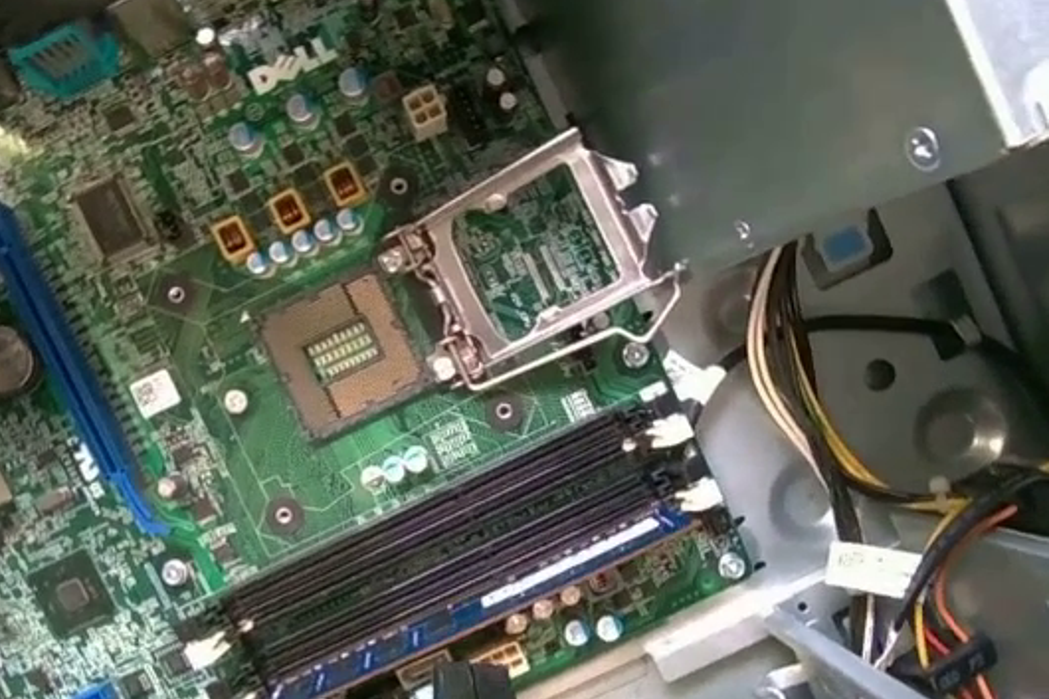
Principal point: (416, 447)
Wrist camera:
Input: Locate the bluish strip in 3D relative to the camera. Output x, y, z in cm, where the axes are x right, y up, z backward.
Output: (1.7, -4.5, -22.1)
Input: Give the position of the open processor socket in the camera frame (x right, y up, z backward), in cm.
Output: (-2.1, 2.9, -23.7)
